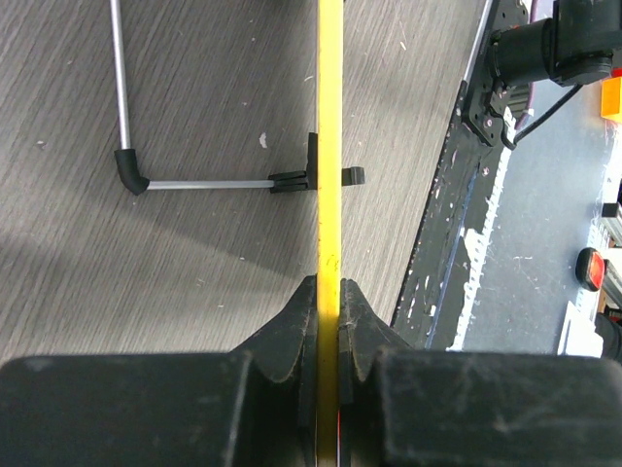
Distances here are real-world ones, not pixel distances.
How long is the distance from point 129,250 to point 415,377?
9.44 inches

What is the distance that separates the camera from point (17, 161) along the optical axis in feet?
0.69

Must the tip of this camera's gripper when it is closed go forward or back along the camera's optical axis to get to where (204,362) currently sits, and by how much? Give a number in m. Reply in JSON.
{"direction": "back", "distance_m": 0.115}

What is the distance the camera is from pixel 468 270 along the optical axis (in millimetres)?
469

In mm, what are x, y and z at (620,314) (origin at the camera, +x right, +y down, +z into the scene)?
(762, 200, 982)

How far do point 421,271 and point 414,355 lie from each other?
40.0 cm

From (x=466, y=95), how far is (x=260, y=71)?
0.27 meters

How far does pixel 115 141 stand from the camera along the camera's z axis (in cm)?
23.7

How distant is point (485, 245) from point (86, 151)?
0.43m

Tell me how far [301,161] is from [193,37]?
109 millimetres

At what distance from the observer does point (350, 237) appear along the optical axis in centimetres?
35.5

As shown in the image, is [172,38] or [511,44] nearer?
[172,38]

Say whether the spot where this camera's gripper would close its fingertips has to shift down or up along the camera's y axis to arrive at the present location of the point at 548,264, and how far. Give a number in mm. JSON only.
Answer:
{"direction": "down", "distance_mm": 28}

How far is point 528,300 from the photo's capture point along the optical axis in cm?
57.7

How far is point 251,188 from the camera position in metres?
0.29

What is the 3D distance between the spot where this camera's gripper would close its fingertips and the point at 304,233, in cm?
17.6

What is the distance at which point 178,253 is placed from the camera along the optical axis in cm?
26.2

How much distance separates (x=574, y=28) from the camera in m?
0.39

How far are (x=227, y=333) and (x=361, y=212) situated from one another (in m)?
0.15

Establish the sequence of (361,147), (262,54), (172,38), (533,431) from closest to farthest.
1. (533,431)
2. (172,38)
3. (262,54)
4. (361,147)

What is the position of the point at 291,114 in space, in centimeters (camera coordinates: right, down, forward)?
(-1.4, -8.8, 31.1)

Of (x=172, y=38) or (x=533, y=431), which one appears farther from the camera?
(x=172, y=38)

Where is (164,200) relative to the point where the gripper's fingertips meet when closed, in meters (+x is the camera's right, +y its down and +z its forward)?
(-0.093, -0.038, 0.106)

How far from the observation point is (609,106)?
0.73 metres

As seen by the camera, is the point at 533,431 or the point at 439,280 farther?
the point at 439,280

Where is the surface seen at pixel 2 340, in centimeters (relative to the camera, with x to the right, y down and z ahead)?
(-14.9, 5.2, 20.9)

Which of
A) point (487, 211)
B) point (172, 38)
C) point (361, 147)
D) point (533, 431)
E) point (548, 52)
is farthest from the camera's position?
point (487, 211)
